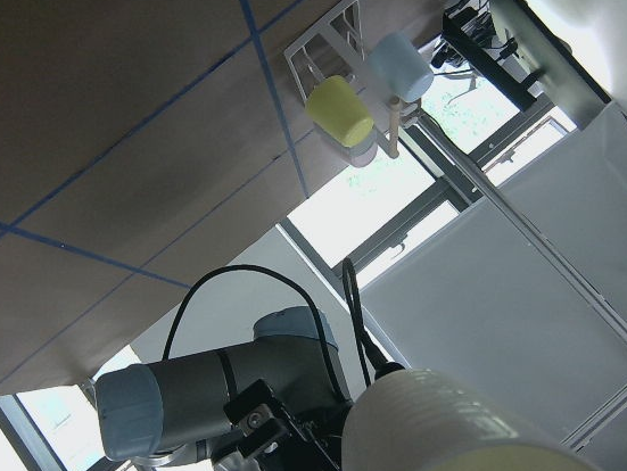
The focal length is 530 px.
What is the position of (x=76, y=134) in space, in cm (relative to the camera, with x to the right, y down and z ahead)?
(-26.9, -11.4, 60.5)

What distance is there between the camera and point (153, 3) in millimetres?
529

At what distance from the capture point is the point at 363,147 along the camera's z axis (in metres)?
0.845

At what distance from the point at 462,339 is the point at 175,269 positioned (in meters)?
1.743

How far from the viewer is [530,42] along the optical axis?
1054 mm

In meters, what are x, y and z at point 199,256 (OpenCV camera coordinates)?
(-0.267, 0.050, 1.239)

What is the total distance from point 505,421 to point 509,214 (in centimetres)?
134.3

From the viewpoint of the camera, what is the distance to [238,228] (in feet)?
4.155

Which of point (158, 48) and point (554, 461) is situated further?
point (158, 48)

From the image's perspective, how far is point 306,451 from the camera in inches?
12.00

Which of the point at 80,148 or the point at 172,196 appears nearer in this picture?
the point at 80,148

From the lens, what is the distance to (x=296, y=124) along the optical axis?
100.5 centimetres

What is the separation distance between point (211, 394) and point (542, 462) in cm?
37.4

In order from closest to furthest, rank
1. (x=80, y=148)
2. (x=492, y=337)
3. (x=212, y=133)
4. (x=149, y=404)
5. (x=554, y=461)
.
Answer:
(x=554, y=461) < (x=149, y=404) < (x=80, y=148) < (x=212, y=133) < (x=492, y=337)

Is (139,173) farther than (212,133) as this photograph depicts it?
No

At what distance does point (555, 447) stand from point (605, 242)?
2.960 m

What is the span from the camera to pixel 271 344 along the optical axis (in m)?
0.516

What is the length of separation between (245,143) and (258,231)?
0.505 meters

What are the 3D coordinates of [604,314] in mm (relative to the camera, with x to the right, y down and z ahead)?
(738, 201, 1334)

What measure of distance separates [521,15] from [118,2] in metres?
0.765

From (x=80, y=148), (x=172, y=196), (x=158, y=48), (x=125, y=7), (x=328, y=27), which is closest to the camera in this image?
(x=125, y=7)

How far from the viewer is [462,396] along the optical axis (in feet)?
0.526

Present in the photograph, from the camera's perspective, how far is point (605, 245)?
271.9 cm
